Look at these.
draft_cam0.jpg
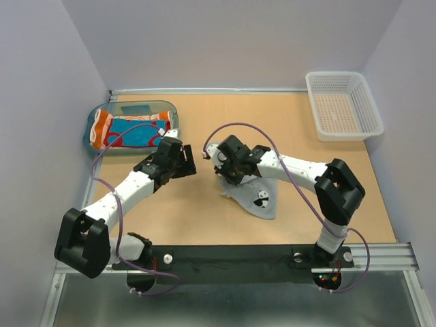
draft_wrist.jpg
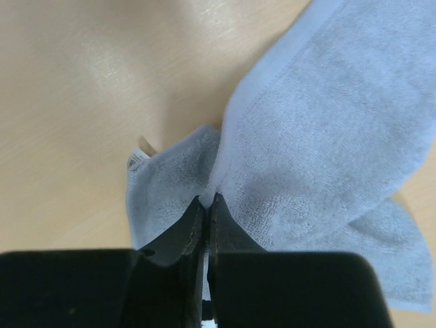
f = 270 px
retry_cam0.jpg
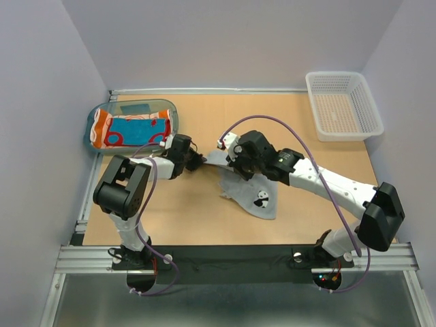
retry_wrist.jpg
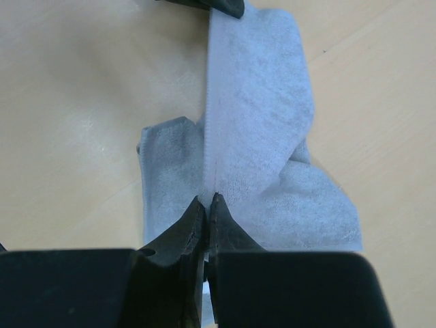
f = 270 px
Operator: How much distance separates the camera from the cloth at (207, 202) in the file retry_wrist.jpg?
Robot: The cloth at (207, 202) in the file retry_wrist.jpg has a depth from the camera of 12.9 cm.
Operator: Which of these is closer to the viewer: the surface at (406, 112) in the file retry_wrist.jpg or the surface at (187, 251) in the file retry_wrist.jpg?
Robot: Of the surface at (406, 112) in the file retry_wrist.jpg and the surface at (187, 251) in the file retry_wrist.jpg, the shallower in depth is the surface at (187, 251) in the file retry_wrist.jpg.
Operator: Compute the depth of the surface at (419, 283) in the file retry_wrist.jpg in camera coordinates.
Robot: The camera sees the surface at (419, 283) in the file retry_wrist.jpg at a depth of 33.2 cm.
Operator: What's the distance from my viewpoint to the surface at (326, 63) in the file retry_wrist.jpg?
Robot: The surface at (326, 63) in the file retry_wrist.jpg has a depth from the camera of 29.1 cm.
